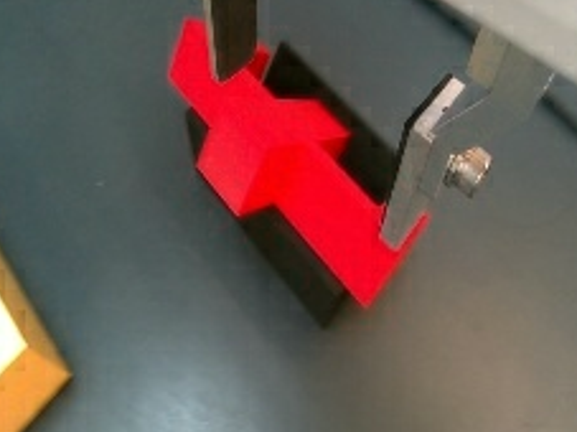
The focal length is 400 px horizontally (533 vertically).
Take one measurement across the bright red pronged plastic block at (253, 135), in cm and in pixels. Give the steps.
Actual size ≈ 15.6 cm
Opposite edges: (174, 60), (393, 269)
Size in the image = sqrt((393 - 174)^2 + (269 - 60)^2) = 303 px
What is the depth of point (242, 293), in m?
0.248
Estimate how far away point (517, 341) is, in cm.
24.6
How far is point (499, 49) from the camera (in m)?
0.093
